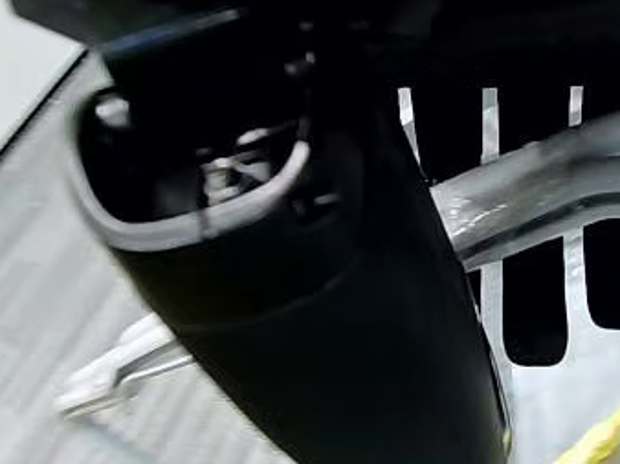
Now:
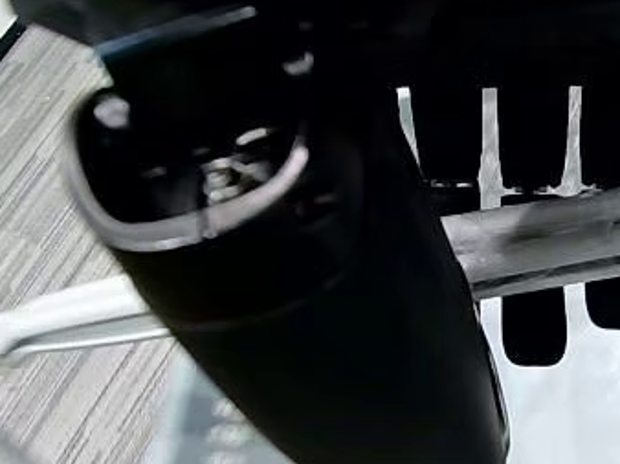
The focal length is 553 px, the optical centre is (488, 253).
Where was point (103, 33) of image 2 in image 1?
on the gripper
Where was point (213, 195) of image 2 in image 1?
on the gripper
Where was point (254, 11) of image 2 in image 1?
on the gripper
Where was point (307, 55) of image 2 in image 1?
on the gripper
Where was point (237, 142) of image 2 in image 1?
on the gripper
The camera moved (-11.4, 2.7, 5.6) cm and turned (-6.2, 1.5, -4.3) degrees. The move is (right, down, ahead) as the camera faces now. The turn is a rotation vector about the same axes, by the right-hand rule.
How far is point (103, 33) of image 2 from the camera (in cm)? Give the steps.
Match in image 1: it moves with the camera, so can't triangulate
Depth ~ 5.5 cm
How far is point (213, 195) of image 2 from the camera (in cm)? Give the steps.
Match in image 1: it moves with the camera, so can't triangulate
Depth ~ 5.6 cm
